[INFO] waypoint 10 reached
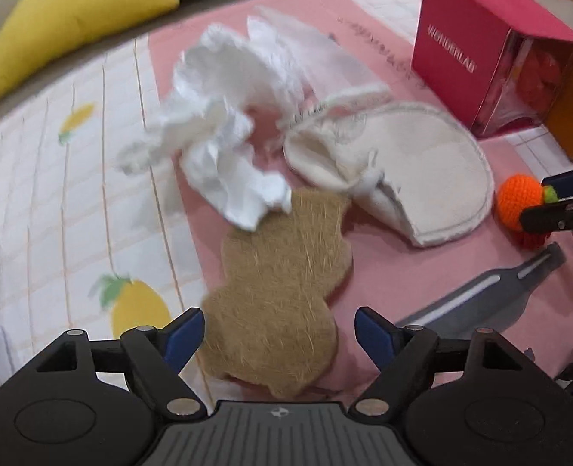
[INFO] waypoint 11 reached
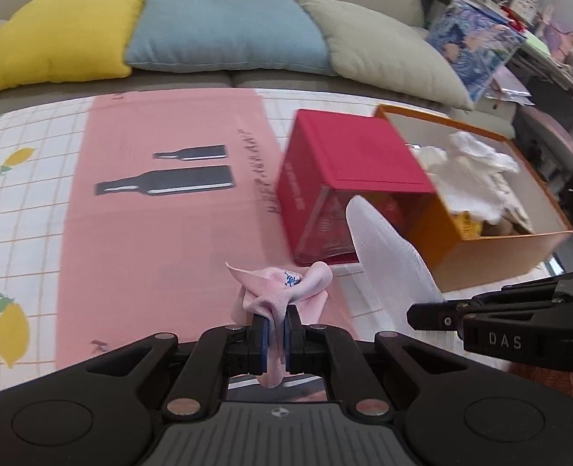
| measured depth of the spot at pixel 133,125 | 41.4 cm |
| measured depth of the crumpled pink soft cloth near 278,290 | 13.8 cm |
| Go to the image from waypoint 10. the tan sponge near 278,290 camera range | 16.0 cm |
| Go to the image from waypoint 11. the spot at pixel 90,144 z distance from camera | 37.7 cm |
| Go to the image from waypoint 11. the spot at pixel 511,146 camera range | 44.3 cm |
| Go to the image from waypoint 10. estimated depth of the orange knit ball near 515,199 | 17.9 cm |
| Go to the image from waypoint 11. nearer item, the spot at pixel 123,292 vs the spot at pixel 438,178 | The spot at pixel 123,292 |
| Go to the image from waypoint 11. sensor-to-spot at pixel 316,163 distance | 26.5 cm |
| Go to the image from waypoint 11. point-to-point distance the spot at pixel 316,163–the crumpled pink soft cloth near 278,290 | 15.4 cm |
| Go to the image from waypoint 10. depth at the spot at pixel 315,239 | 17.2 cm |
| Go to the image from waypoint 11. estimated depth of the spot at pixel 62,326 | 23.3 cm |
